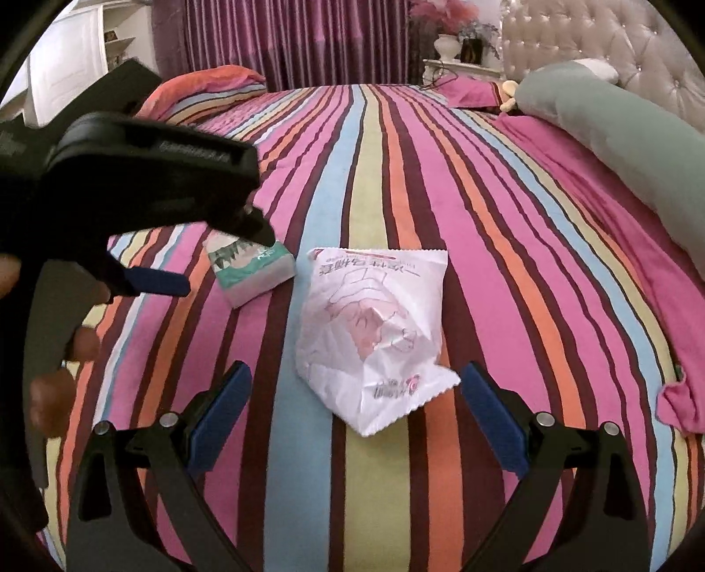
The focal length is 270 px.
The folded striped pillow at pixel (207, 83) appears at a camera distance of 64.4 cm.
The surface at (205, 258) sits 20.9 cm from the camera.
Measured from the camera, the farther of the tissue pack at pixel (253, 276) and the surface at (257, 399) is the tissue pack at pixel (253, 276).
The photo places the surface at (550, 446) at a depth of 5.1 cm.
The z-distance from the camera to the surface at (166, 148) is 6.6 cm.
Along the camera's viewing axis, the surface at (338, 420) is 12.4 cm out.
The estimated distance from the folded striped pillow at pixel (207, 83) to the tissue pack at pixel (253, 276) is 98.8 cm.
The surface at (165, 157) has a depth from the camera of 6.4 cm.
